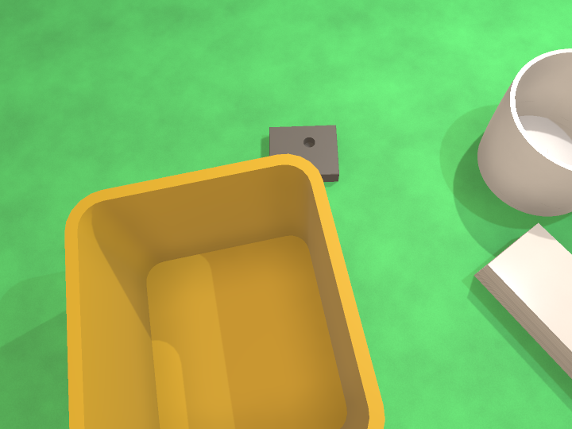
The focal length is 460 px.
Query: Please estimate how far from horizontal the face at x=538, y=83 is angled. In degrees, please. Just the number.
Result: 88
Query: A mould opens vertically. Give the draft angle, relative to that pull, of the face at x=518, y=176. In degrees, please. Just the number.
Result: 3
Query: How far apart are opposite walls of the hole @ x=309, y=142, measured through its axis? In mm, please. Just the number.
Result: 11
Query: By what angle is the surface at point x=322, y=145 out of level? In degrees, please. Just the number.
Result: 0
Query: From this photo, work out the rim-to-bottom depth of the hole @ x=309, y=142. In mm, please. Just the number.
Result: 9
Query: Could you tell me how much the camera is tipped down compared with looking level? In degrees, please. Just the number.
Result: 68
